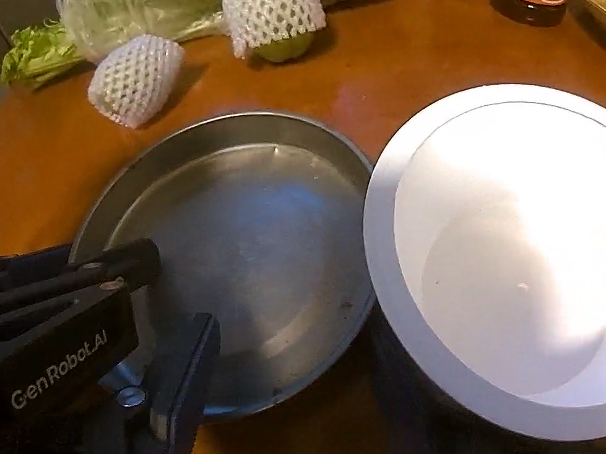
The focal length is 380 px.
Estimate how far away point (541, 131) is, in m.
0.103
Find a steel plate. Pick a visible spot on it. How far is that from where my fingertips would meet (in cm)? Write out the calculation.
Where the fingertips would meet: pixel (298, 329), depth ≈ 12.9 cm
Steel plate: pixel (240, 247), depth ≈ 16.1 cm
Ahead = object depth - fingertip depth = 16.1 - 12.9 = 3.2 cm
Right of the fingertips ≈ -2.4 cm
Down from the fingertips ≈ -2.7 cm
Straight-line distance = √(ahead² + right² + down²) = √(3.2² + (-2.4)² + (-2.7)²) = 4.8 cm
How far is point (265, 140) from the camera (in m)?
0.183
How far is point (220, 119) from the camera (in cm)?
17.6
